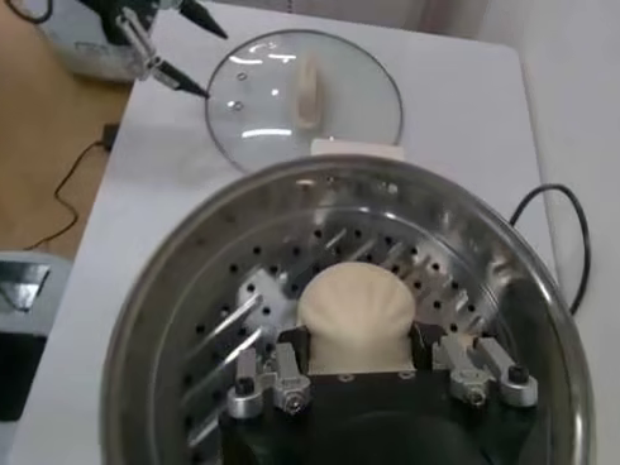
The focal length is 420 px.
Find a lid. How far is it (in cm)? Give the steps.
Pixel: (258, 89)
Edges: (207, 112), (390, 77)
Span in pixels = √((390 − 207)² + (112 − 77)²) = 186 px
True span ≈ 26.2 cm
Distance from the camera = focal length × true span / span in pixels = 420 × 26.2 / 186 = 59.2 cm
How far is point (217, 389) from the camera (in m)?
0.29
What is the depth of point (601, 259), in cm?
45.0
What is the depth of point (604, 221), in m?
0.45
